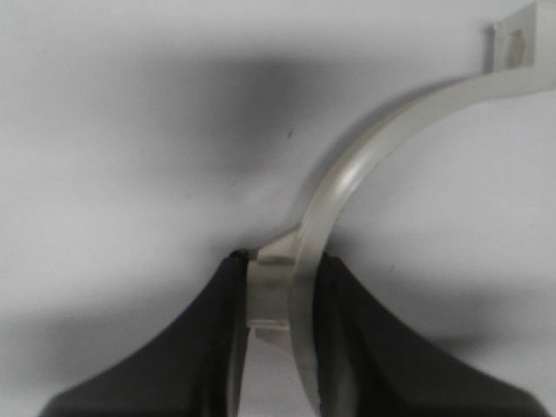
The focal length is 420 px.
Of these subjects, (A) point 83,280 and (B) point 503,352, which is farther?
(B) point 503,352

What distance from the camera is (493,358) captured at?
0.142m

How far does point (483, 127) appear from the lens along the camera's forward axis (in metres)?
0.129

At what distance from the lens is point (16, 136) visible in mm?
111

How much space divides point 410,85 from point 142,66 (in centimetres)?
7.5

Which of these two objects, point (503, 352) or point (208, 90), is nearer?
point (208, 90)

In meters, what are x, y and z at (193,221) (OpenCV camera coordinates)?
(-0.024, 0.009, 0.121)

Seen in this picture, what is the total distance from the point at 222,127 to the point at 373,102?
44 millimetres

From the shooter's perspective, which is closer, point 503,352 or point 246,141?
point 246,141

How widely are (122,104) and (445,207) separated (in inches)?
3.87

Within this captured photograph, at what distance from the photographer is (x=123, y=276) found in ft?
0.394

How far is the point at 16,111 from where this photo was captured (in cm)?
11.0

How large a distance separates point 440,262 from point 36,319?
11.9 centimetres

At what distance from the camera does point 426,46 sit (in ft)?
0.403

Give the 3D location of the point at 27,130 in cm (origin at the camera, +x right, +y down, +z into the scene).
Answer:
(-6.5, -1.5, 11.1)

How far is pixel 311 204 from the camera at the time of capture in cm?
11.9

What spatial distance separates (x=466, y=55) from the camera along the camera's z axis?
125 millimetres

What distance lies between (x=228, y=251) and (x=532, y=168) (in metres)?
0.098

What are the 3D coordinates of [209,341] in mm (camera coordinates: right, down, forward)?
(-12, 27, 76)

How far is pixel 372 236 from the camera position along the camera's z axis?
0.425 ft
